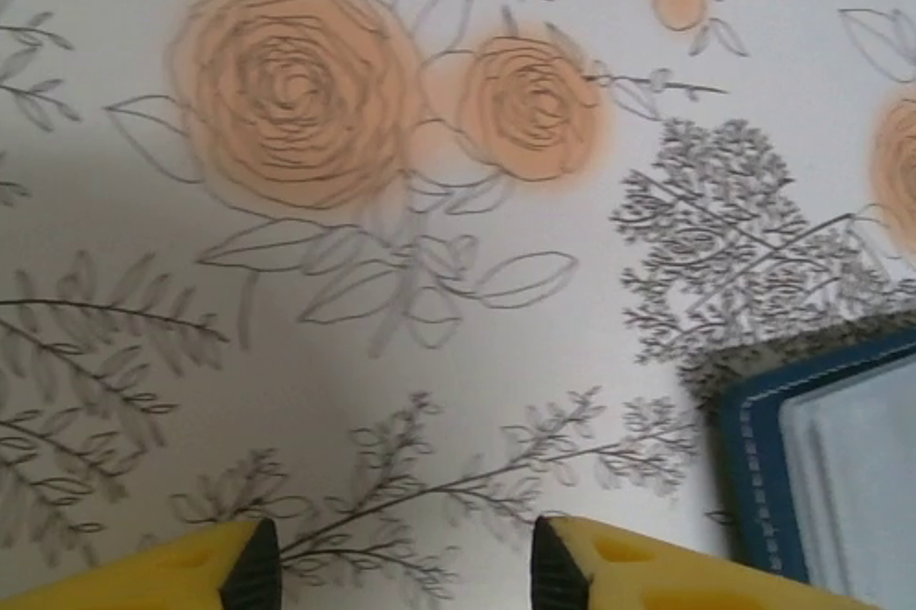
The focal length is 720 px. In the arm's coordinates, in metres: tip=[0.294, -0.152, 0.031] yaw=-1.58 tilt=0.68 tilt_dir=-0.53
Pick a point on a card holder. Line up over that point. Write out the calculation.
Card holder: at (856, 454)
Going straight down, the gripper lands at: (363, 524)
Gap right in the picture ≈ 0.091 m
Gap up in the picture ≈ 0.007 m
Picture right, in the arm's axes = (cos(yaw), sin(yaw)) = (cos(-1.58), sin(-1.58)) = (-0.009, -1.000)
Picture up, in the arm's axes = (-sin(yaw), cos(yaw)) = (1.000, -0.009)
Move = gap right · picture right + gap up · picture up = 0.091 · (-0.009, -1.000) + 0.007 · (1.000, -0.009) = (0.006, -0.091) m
Target = tip + move = (0.294, -0.152) + (0.006, -0.091) = (0.300, -0.243) m
Distance to move = √(0.006² + (-0.091)²) = 0.091 m
Already lined up (within 0.02 m)? 0.091 ≥ 0.02, so no
